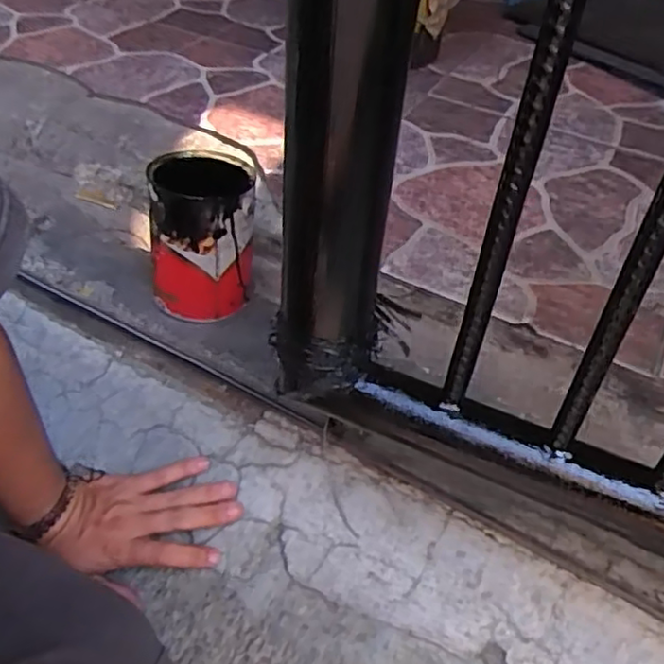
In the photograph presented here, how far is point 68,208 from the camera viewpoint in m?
0.798

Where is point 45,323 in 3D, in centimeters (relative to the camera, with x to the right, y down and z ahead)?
(-29.3, -0.9, 65.8)

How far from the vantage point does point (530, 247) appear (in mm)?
701

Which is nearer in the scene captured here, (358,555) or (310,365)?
(310,365)

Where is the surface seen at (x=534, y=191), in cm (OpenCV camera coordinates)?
(24.6, -17.0, 78.1)

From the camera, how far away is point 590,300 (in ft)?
2.108

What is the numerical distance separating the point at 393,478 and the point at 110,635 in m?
0.234

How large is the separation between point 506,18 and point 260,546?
111.0cm

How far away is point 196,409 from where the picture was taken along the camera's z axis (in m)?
0.583

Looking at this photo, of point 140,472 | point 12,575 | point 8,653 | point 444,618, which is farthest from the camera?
point 140,472

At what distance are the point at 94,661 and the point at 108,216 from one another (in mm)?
544

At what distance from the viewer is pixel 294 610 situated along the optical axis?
1.621 ft

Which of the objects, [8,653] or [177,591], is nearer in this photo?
[8,653]

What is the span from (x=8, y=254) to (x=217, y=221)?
249 millimetres

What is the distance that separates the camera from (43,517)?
0.502 metres

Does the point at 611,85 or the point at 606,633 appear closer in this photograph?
the point at 606,633

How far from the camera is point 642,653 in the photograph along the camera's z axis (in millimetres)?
441

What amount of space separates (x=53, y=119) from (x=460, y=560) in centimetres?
80.0

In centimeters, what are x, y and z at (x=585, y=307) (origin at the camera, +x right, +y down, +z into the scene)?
(25.0, -2.4, 63.6)

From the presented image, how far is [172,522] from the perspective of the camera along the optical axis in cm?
51.7

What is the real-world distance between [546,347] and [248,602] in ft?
1.157

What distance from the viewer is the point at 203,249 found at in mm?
592

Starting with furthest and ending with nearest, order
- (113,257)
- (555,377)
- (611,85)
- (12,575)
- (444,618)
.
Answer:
(611,85), (113,257), (555,377), (444,618), (12,575)
